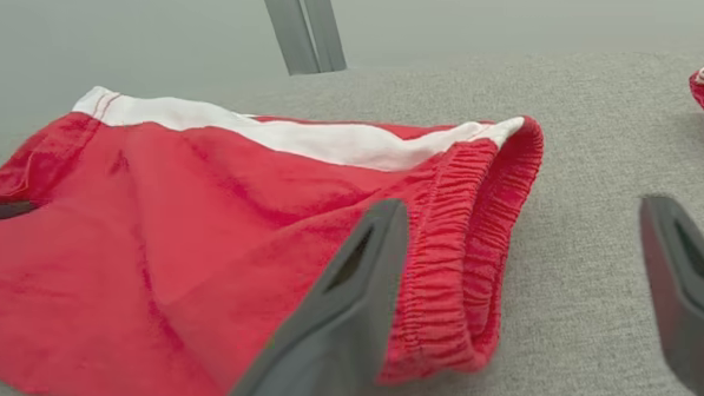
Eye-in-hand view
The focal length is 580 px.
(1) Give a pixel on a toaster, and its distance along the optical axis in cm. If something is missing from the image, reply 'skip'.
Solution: skip
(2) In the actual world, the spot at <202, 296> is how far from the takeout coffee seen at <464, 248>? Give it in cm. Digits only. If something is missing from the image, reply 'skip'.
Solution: skip
